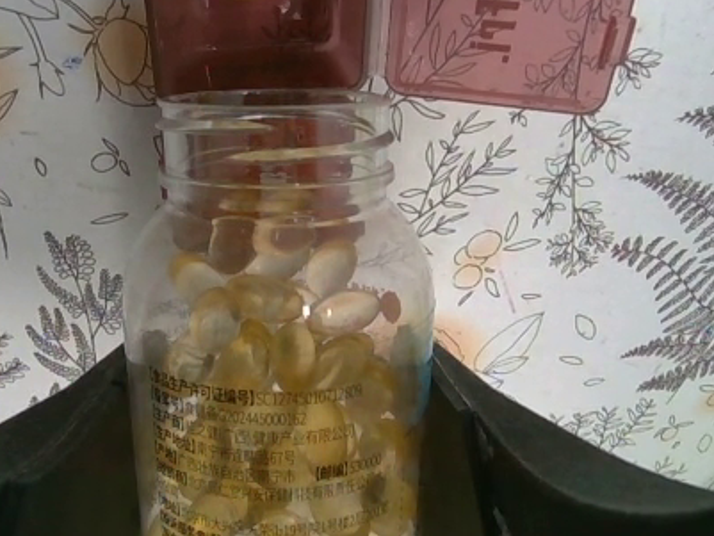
What is the Euclidean distance between the surface at x=659, y=237 and the surface at x=412, y=414? Roughly is fine. Tell me briefly.

About 5in apart.

What is the distance between the camera and the surface at x=492, y=424? Roughly is fine. Tell me briefly.

Around 4in.

Where along the depth axis is the surface at x=412, y=414, counting from the camera? Roughly is fine. Tell me briefly.

Estimated at 4in.

Let me know the depth of the surface at x=597, y=364. Roughly is fine. Tell me briefly.

Looks like 9in.

Distance of the surface at x=705, y=187 from camera < 5in? True or false?

False

Estimate the depth separation of the surface at x=659, y=237 relative to the surface at x=137, y=284. Roughly is fine. Tell me briefly.

About 4in further away.

